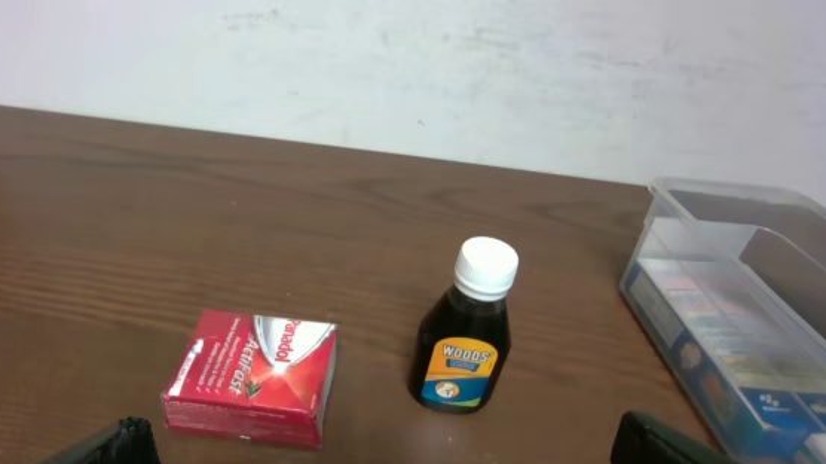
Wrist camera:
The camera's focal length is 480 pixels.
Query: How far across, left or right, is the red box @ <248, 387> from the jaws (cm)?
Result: Just about 6.7 centimetres left.
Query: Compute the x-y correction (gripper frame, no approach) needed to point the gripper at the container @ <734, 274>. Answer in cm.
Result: Move 22.0 centimetres right and 5.8 centimetres down.
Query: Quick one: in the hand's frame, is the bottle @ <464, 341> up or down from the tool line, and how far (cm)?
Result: You'd move 7.8 centimetres down.
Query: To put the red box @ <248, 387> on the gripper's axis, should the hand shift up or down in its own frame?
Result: Go down.
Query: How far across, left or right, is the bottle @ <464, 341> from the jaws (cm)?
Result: Just about 5.0 centimetres right.
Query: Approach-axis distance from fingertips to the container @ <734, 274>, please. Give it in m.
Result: 0.189 metres forward.
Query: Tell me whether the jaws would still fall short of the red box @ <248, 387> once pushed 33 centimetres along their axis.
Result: no
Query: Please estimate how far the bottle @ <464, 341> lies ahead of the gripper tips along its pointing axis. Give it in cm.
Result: Around 14.7 centimetres to go.
